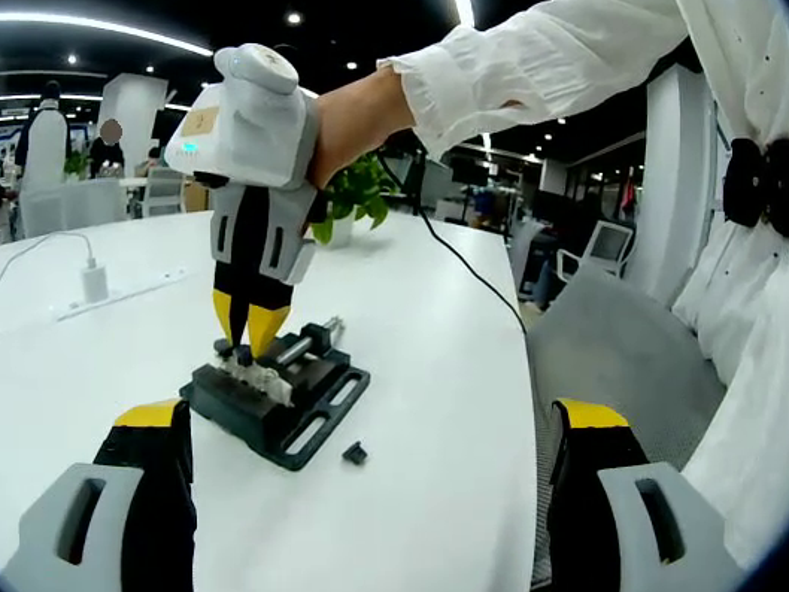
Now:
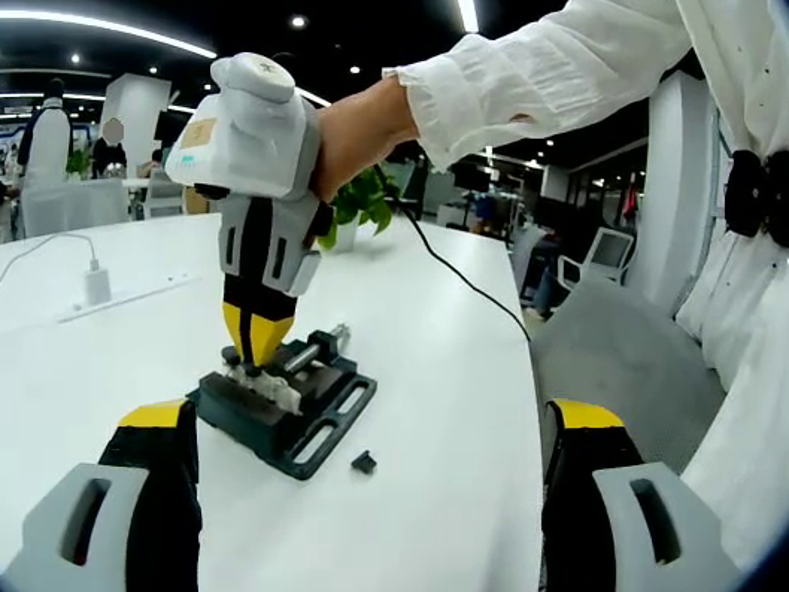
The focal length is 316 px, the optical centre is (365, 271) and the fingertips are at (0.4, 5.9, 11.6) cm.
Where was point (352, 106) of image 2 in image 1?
[349, 94]
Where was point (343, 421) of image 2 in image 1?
[336, 412]
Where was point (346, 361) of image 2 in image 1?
[339, 354]
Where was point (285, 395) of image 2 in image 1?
[276, 387]
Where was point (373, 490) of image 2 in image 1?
[367, 483]
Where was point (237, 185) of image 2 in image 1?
[238, 174]
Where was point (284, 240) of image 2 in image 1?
[281, 229]
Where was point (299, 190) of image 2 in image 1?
[297, 179]
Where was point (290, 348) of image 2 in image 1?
[283, 341]
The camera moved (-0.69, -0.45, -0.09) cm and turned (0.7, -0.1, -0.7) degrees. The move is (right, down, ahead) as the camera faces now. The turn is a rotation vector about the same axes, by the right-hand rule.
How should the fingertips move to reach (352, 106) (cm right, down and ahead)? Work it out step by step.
Same point in image 1: (349, 94)
Lens distortion: too large to triangulate
Depth by eye ≈ 18.2 cm
Right of the camera ≈ -0.8 cm
Down from the camera ≈ -10.5 cm
Offset = (right, down, depth) - fingertips = (-0.8, -10.5, 18.2) - (0.4, 5.9, 11.6) = (-1.2, -16.4, 6.6) cm
Is that point where the fingertips would close? no
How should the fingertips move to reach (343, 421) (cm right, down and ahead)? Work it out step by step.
Same point in image 1: (336, 412)
Lens distortion: small
With the camera's turn undone = (336, 412) rotated by (-0.7, 0.1, 0.7) degrees = (335, 416)
Parallax in x = 335 - 343 = -8 px, too small to triangulate
Depth by eye ≈ 25.8 cm
Right of the camera ≈ -1.9 cm
Down from the camera ≈ 13.4 cm
Offset = (right, down, depth) - fingertips = (-1.9, 13.4, 25.8) - (0.4, 5.9, 11.6) = (-2.3, 7.5, 14.2) cm
Is that point where the fingertips would close? no
